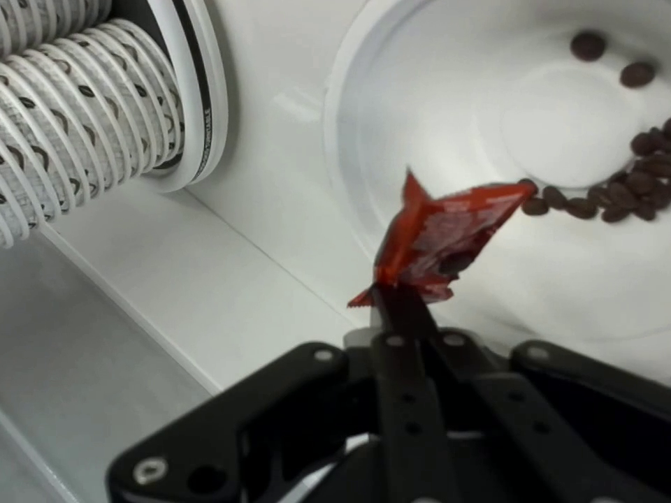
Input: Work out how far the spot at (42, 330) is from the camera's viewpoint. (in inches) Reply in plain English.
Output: It's about 14.1 in away.
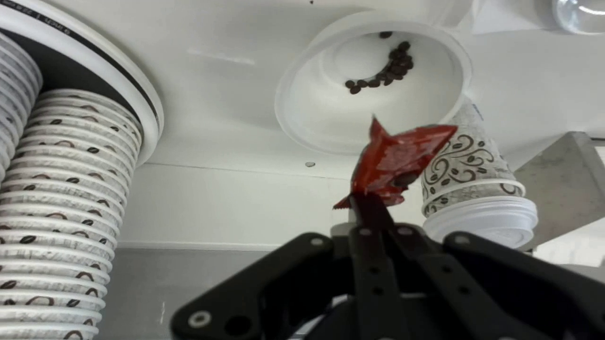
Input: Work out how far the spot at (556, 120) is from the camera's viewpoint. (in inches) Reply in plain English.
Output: It's about 15.7 in away.
